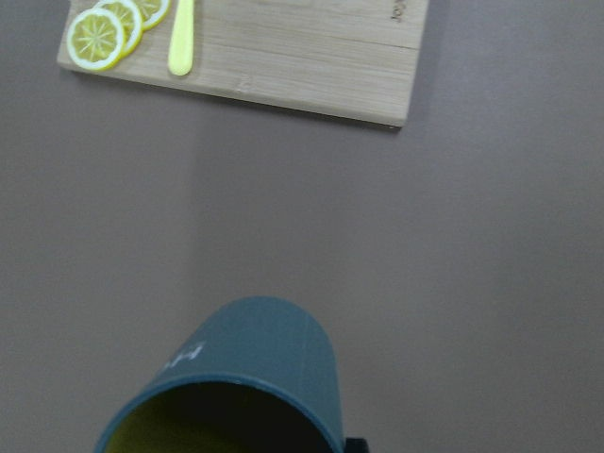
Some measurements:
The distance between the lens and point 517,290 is 357 millimetres.
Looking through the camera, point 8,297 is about 405 millimetres away.
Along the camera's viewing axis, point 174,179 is 396 millimetres out.
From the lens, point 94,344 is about 392 millimetres away.
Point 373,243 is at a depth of 373 millimetres.
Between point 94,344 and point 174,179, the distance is 165 millimetres.
